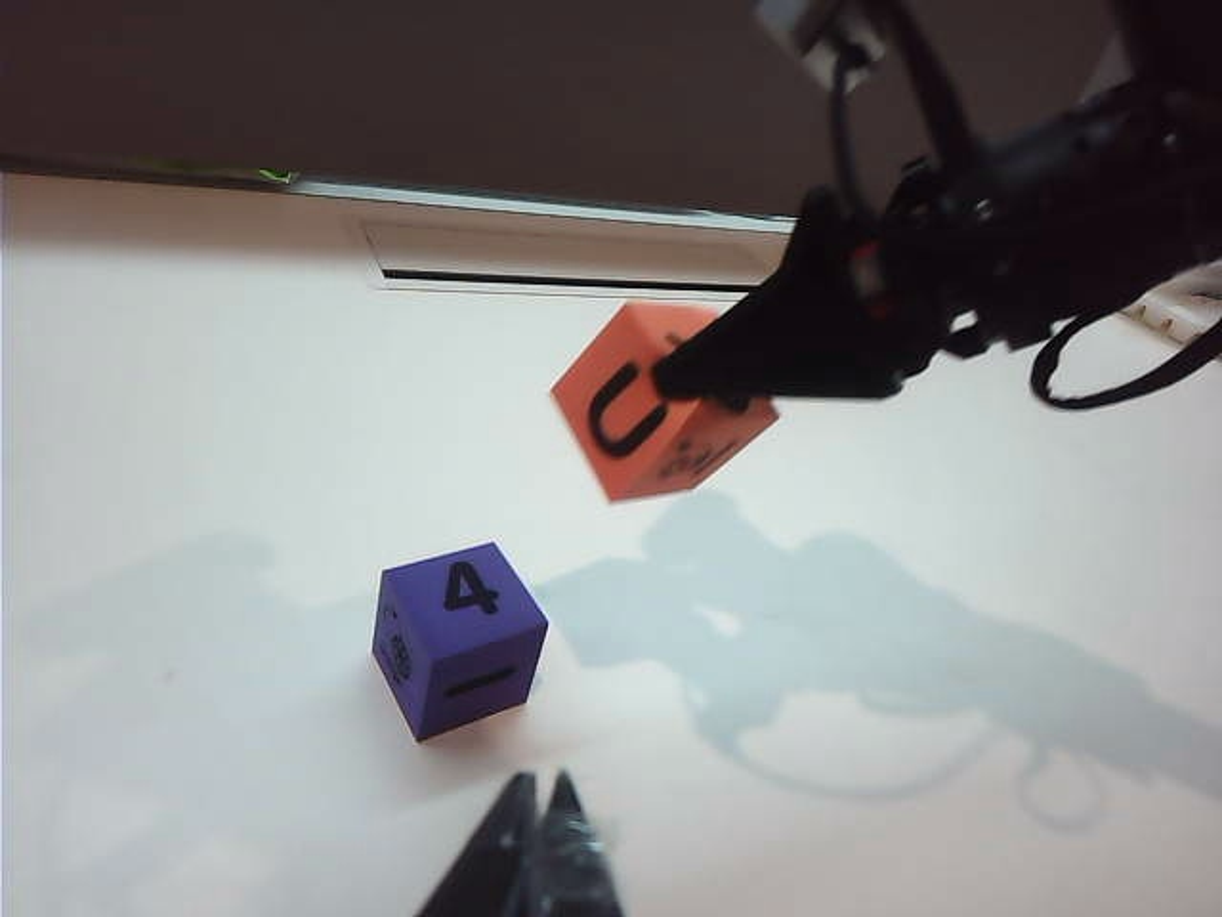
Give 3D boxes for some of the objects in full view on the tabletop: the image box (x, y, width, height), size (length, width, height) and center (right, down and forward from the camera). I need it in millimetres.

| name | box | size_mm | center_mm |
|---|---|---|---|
| purple cube | [372, 543, 176, 198] | [53, 52, 50] | [-65, 78, 361] |

